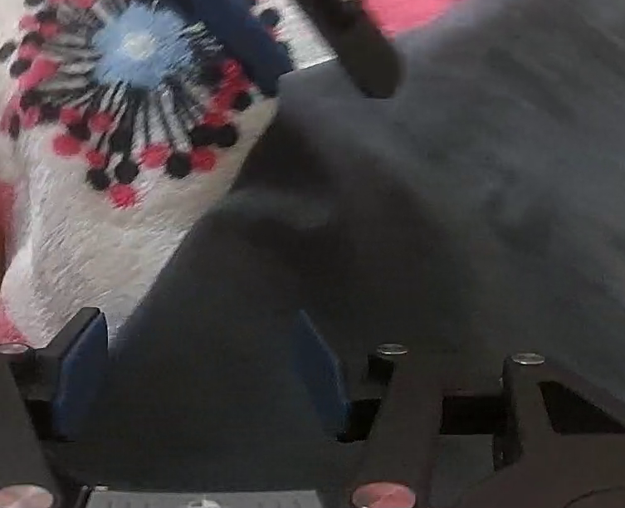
**Question:** Roughly how far is point [136, 136] from point [547, 378] in the actual scene?
**Answer:** ~17.3 cm

**Question:** please estimate depth for point [136, 136]
**Answer:** ~21.7 cm

**Question:** From where this photo was taken, how far away is point [431, 202]?
**Answer:** ~19.1 cm

**Question:** Which object, point [252, 398] or point [61, 4], has more distance to the camera?
**Answer:** point [61, 4]

**Question:** nearer the camera? point [547, 378] or point [319, 112]
**Answer:** point [547, 378]

